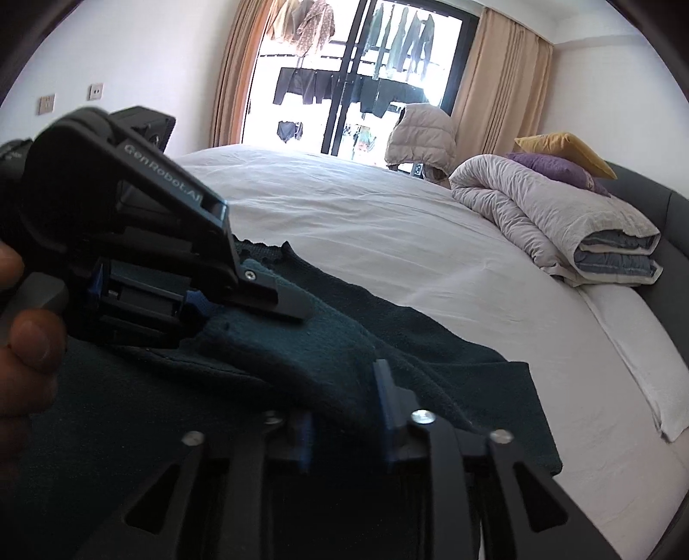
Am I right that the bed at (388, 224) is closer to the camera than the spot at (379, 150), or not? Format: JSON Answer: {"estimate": true}
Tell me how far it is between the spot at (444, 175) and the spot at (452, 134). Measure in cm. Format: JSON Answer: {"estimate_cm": 34}
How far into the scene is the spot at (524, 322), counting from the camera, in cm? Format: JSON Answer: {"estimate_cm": 34}
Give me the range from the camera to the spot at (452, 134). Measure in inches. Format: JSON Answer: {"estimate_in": 62}
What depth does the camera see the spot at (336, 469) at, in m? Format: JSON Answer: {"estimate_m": 0.12}
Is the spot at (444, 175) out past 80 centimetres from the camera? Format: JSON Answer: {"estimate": true}
